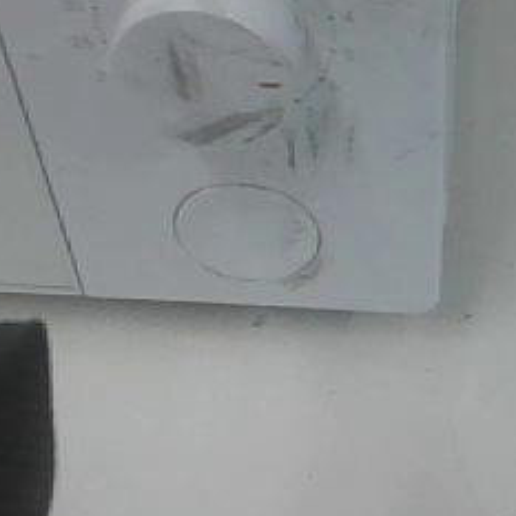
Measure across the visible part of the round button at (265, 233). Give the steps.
Real span ≈ 3.6 cm
Edge pixels: (173, 227), (321, 238)
Span in pixels = √((321 − 173)² + (238 − 227)²) = 148 px
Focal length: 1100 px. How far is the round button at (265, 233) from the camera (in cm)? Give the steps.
Distance = focal length × real span ÷ span in pixels = 1100 × 3.6 ÷ 148 = 26.8 cm
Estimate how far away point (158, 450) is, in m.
0.278
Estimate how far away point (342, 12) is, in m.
0.218
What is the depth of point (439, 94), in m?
0.231
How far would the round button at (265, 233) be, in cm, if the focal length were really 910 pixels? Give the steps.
Distance = focal length × real span ÷ span in pixels = 910 × 3.6 ÷ 148 = 22.1 cm
